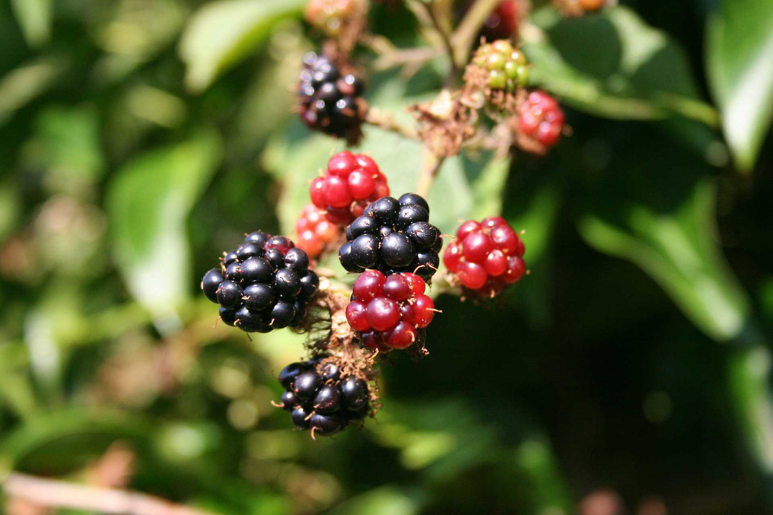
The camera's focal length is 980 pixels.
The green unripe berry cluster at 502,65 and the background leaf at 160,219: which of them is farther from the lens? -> The background leaf.
